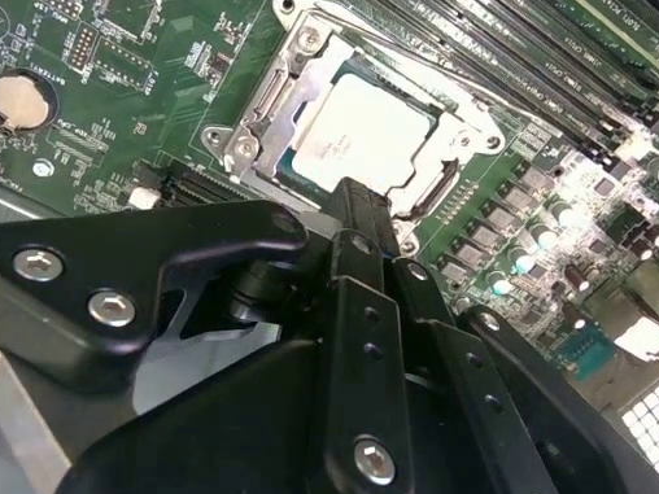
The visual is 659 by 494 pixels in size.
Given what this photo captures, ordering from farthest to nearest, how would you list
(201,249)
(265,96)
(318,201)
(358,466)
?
(318,201) > (265,96) > (201,249) > (358,466)

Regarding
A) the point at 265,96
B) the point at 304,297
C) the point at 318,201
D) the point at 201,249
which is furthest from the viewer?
the point at 318,201

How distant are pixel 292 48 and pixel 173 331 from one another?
12.3cm

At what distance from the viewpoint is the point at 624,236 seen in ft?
0.720

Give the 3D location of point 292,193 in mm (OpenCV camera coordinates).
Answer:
(-15, -22, 208)

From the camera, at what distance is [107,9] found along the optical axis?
17.7 centimetres

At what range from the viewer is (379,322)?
0.302 ft

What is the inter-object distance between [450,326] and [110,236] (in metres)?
0.066

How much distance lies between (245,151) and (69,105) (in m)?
0.069

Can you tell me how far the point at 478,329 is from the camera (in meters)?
0.115

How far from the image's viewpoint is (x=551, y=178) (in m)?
0.217

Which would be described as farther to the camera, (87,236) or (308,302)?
(308,302)

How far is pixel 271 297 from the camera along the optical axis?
0.112 m

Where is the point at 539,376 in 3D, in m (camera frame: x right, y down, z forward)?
(0.042, 0.026, 0.105)

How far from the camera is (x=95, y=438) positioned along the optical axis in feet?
0.209

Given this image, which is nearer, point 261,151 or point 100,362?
point 100,362

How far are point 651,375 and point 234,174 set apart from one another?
0.669 ft

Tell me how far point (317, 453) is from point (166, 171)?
155 mm

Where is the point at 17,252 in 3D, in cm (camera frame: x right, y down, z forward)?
(-4.3, 0.1, 7.0)

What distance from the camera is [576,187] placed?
8.63 inches

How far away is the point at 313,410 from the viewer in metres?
0.073

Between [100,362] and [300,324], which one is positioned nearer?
[100,362]

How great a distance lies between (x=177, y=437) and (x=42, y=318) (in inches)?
0.90
